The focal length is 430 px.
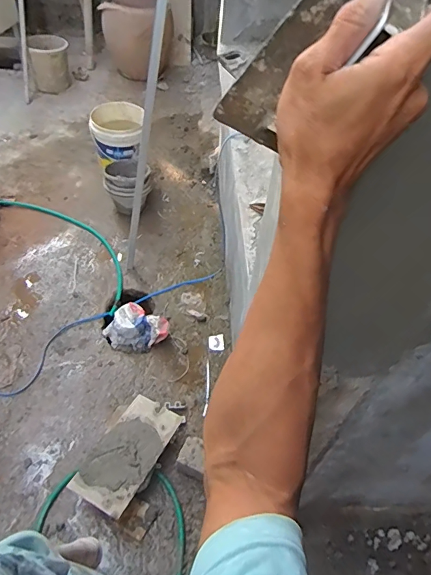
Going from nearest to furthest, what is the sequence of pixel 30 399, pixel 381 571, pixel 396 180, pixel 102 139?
pixel 396 180 < pixel 381 571 < pixel 30 399 < pixel 102 139

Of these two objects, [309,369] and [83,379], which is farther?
[83,379]

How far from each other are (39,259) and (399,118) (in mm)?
2140

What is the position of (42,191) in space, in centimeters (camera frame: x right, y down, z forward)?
(-102.4, -56.5, 253.8)

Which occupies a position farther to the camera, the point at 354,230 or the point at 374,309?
the point at 374,309

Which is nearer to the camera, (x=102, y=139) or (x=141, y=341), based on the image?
(x=141, y=341)

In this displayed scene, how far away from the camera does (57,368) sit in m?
1.75

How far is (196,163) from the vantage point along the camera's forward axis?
9.184 feet

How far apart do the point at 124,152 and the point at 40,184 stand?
56.5cm

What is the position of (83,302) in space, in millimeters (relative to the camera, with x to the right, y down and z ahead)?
(-616, 71, 2002)

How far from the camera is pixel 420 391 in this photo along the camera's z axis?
29.24 inches

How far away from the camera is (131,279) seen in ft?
7.00

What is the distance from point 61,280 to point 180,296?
0.58 meters

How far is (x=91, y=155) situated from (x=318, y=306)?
2750mm

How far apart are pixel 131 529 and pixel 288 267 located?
1.37 metres

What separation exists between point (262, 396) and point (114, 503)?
1225 millimetres

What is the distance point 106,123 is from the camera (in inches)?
99.51

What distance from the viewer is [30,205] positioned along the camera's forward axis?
2417 mm

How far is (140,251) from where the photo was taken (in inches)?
89.12

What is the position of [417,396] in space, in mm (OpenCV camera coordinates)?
(359, 193, 762)

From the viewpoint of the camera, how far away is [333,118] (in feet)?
0.85

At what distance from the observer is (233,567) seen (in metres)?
0.26

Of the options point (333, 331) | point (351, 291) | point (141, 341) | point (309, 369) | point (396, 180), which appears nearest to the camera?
point (309, 369)
